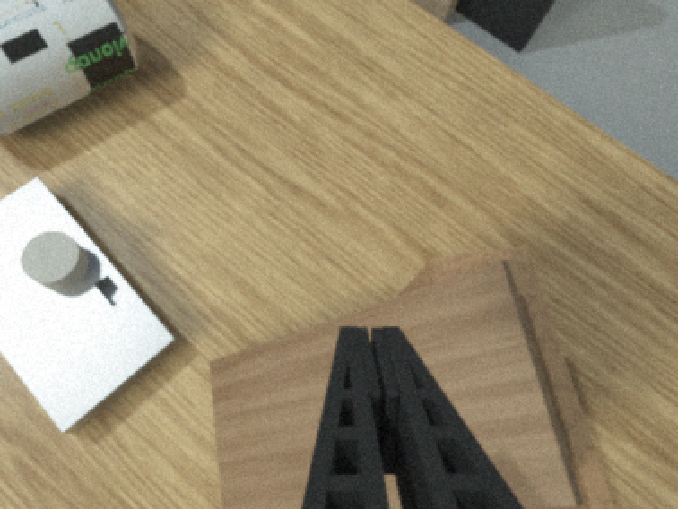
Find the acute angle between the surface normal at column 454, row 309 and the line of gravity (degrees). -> 49 degrees
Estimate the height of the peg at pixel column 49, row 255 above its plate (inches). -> 0.7 in
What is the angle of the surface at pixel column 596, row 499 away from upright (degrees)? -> 90 degrees
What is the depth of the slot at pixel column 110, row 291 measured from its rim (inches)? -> 0.5 in
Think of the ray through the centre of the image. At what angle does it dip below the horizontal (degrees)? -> 70 degrees
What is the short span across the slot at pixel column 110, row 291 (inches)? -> 0.4 in
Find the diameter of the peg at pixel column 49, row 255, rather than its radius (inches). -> 1.2 in
